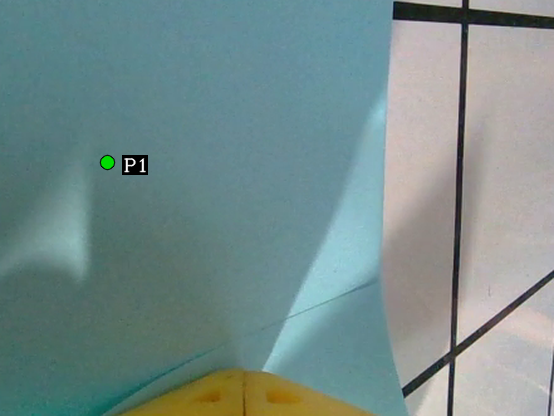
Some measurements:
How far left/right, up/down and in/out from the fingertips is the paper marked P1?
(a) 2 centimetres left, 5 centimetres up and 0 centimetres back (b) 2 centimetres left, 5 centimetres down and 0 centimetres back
a

